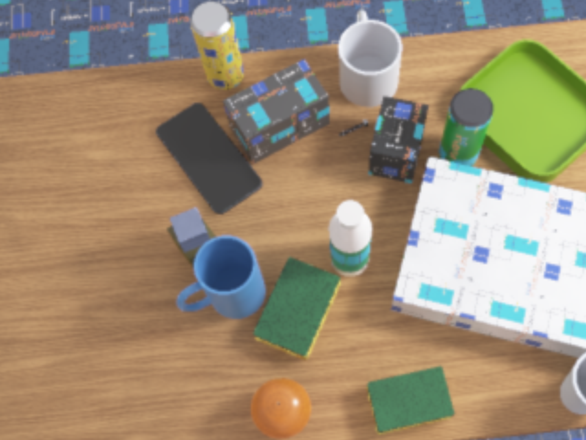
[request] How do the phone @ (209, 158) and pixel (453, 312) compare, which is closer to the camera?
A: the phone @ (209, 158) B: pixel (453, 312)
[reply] B
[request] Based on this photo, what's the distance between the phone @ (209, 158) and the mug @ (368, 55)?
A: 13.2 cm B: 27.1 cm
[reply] B
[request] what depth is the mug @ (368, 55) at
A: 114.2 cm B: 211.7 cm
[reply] A
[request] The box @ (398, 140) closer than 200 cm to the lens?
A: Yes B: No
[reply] A
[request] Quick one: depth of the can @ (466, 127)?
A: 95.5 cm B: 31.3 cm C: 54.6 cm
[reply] A
